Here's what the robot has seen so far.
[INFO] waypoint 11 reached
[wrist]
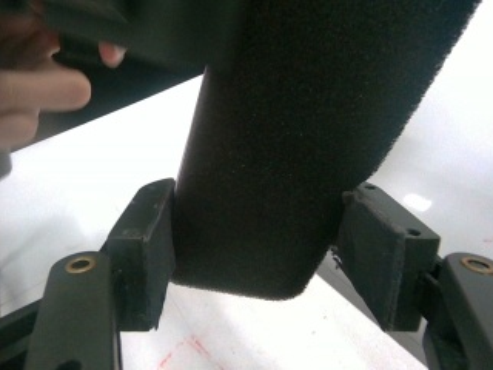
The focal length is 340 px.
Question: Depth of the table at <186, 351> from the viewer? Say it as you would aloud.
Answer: Eight inches.

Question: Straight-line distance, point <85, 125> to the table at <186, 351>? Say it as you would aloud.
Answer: Fourteen inches.

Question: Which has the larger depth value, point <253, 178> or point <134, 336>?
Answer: Point <134, 336>.

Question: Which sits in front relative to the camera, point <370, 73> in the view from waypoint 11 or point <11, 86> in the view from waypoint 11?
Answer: Point <370, 73> in the view from waypoint 11.

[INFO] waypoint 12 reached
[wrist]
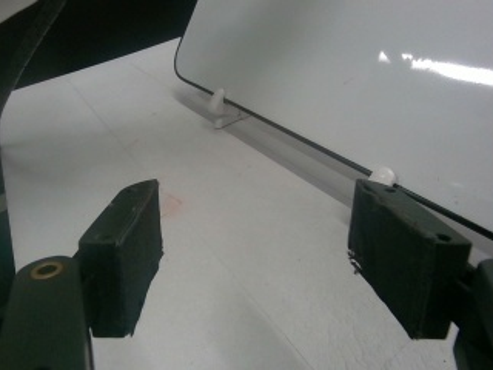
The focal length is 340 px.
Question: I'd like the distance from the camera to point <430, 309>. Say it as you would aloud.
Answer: Three inches.

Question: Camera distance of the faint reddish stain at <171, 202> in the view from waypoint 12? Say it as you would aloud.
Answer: Nine inches.

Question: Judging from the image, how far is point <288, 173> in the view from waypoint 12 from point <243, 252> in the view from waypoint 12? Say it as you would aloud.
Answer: Three inches.

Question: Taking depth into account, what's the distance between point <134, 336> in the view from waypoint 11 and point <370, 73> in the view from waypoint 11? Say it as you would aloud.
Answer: Eight inches.

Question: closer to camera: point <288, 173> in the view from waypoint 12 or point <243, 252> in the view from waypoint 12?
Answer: Point <243, 252> in the view from waypoint 12.

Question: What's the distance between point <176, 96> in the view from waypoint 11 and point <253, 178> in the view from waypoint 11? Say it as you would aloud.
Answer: Sixteen inches.

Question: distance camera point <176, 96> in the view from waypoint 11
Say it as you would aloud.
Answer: Eighteen inches.

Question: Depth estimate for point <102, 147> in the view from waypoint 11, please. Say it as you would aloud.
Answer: Fifteen inches.

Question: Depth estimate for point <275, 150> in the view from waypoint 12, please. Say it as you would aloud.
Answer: Eleven inches.

